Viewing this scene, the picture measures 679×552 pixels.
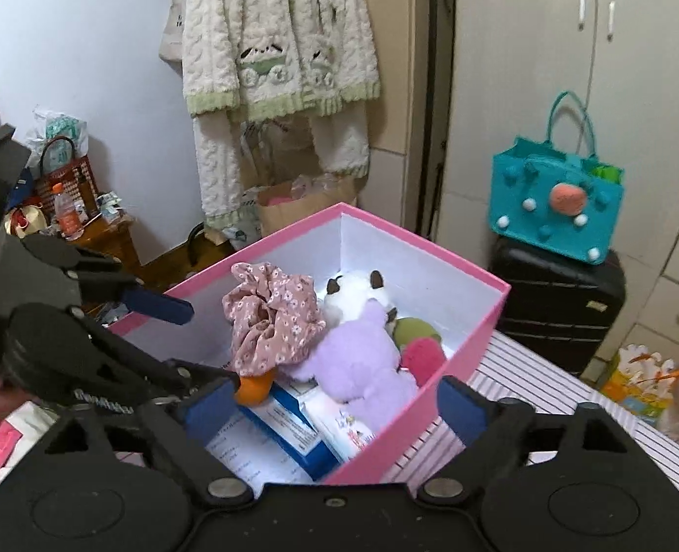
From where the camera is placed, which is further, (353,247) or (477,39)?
(477,39)

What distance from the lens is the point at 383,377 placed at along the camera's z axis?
0.897ft

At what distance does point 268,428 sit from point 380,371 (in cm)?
10.6

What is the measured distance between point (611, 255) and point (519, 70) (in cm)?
51.5

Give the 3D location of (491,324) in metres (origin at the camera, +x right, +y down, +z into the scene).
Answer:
(0.128, 0.040, 0.289)

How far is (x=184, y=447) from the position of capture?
0.065 m

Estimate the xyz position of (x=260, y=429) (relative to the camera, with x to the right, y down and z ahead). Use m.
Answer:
(-0.070, 0.135, 0.299)

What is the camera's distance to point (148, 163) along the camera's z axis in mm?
1271

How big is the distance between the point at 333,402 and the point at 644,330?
1093 mm

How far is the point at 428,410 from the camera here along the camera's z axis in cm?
25.8

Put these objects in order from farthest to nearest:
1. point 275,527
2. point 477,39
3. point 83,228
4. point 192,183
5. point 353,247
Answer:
point 192,183 → point 83,228 → point 477,39 → point 353,247 → point 275,527

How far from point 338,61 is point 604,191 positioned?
760mm

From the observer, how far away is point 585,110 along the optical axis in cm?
66.9

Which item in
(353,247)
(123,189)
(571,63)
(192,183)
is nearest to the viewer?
(353,247)

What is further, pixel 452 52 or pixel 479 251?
pixel 479 251

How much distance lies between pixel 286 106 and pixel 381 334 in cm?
74.3

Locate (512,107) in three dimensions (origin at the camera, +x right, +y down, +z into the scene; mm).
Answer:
(433, -428, 778)

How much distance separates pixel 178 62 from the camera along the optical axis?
1155 mm

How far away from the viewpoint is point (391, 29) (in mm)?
923

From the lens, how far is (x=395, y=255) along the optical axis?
37.2 centimetres

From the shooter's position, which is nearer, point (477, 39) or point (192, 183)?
point (477, 39)

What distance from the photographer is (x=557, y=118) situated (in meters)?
0.723

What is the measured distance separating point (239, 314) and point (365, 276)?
0.428 ft
